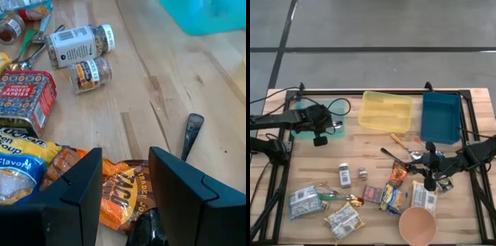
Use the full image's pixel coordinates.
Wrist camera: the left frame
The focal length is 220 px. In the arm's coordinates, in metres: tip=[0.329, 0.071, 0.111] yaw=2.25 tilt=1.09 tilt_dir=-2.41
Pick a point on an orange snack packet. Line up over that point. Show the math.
Orange snack packet: pixel (120, 195)
Spot straight below the gripper: (134, 228)
Gap right in the picture: about -0.011 m
Gap up in the picture: about 0.029 m
Picture right, in the arm's axes = (cos(yaw), sin(yaw)) = (cos(2.25), sin(2.25)) = (-0.628, 0.778)
Picture up, in the arm's axes = (-sin(yaw), cos(yaw)) = (-0.778, -0.628)
Move = gap right * picture right + gap up * picture up = -0.011 * (-0.628, 0.778) + 0.029 * (-0.778, -0.628) = (-0.016, -0.027) m
New position = tip + move = (0.329, 0.071) + (-0.016, -0.027) = (0.313, 0.044) m
Length of the move = sqrt((-0.016)^2 + (-0.027)^2) = 0.031 m
Lined up before the move (within 0.02 m)? 0.031 >= 0.02, so no
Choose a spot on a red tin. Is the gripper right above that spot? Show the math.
Red tin: pixel (17, 95)
Spot straight below the gripper: (134, 228)
Gap right in the picture: about -0.126 m
Gap up in the picture: about 0.137 m
Picture right, in the arm's axes = (cos(yaw), sin(yaw)) = (cos(2.25), sin(2.25)) = (-0.628, 0.778)
Picture up, in the arm's axes = (-sin(yaw), cos(yaw)) = (-0.778, -0.628)
Move = gap right * picture right + gap up * picture up = -0.126 * (-0.628, 0.778) + 0.137 * (-0.778, -0.628) = (-0.027, -0.184) m
New position = tip + move = (0.329, 0.071) + (-0.027, -0.184) = (0.302, -0.113) m
Length of the move = sqrt((-0.027)^2 + (-0.184)^2) = 0.186 m
Lined up (within 0.02 m)? 0.186 >= 0.02, so no
